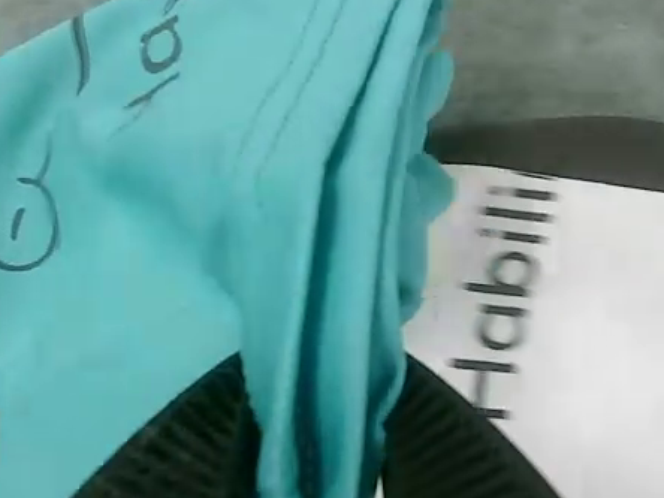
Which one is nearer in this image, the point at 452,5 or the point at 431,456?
the point at 431,456

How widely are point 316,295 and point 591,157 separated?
156 mm

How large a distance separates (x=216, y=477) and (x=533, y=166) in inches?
6.81

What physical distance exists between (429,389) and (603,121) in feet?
0.525

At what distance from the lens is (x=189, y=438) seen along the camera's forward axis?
0.333ft

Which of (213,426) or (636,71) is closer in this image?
(213,426)

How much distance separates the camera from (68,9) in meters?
0.220

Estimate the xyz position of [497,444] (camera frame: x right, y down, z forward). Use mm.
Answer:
(25, 29, 100)

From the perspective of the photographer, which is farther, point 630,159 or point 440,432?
point 630,159

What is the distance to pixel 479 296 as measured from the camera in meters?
0.225

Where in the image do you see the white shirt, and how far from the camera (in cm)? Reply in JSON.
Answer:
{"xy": [621, 365], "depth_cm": 23.4}

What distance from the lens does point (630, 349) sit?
0.768ft

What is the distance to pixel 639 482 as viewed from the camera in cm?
23.5

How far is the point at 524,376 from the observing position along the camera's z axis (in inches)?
8.96

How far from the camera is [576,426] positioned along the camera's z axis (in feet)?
0.758

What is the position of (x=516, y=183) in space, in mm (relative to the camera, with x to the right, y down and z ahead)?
(63, -22, 229)

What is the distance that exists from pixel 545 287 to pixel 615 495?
0.257 ft

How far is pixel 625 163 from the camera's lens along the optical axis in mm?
236

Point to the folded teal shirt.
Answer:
[159, 259]

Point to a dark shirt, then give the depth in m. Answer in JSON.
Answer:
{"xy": [591, 156], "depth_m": 0.235}
